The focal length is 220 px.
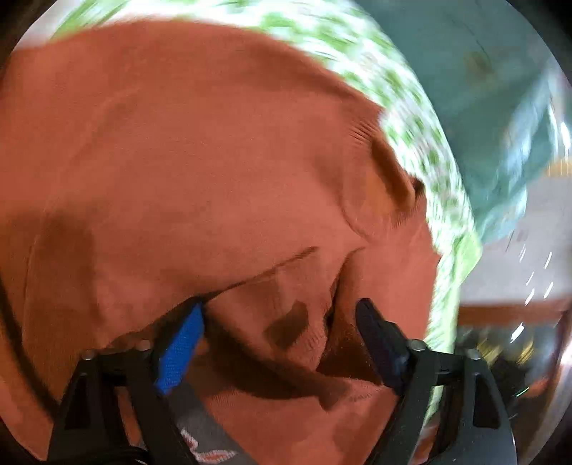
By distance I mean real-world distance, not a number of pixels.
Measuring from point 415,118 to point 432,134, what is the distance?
0.140 feet

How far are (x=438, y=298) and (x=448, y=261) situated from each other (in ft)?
0.308

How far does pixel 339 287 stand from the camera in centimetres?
17.2

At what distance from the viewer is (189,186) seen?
0.089m

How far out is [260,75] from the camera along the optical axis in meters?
0.101

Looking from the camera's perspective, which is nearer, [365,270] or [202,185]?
[202,185]

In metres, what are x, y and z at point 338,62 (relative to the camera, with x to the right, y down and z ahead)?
(0.042, -0.134, 0.123)

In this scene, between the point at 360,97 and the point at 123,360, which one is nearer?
the point at 123,360

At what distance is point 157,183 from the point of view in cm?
7.9

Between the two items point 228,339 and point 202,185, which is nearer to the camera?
point 202,185

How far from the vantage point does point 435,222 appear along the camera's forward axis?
1.106 feet

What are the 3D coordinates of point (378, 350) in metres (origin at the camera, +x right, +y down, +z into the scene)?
(0.041, 0.047, 0.081)

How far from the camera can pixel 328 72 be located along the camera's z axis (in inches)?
4.73

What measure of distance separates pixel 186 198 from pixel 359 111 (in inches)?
5.67

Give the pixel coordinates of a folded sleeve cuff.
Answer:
[286,322]

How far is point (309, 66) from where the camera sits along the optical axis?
0.114 m

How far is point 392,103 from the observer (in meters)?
0.160

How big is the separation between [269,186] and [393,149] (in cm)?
15.2
